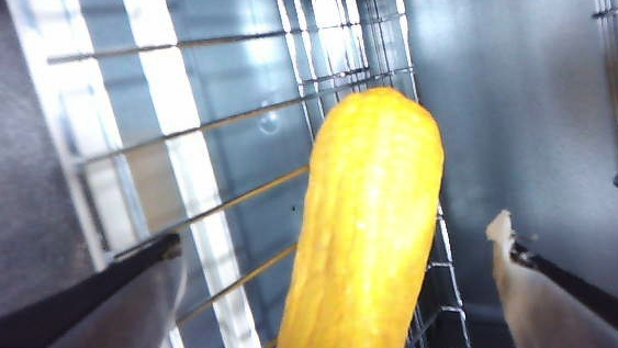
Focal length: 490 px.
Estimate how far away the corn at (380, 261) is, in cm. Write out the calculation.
Physical span ≈ 4.2 cm
Endpoints: (296, 246), (426, 270)
Span in pixels = √((426 - 296)² + (270 - 246)²) = 132 px
Depth = focal length × physical span / span in pixels = 490 × 4.2 / 132 = 15.6 cm
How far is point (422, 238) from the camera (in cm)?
15.1
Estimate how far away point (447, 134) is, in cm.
31.5
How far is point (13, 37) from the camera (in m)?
0.166
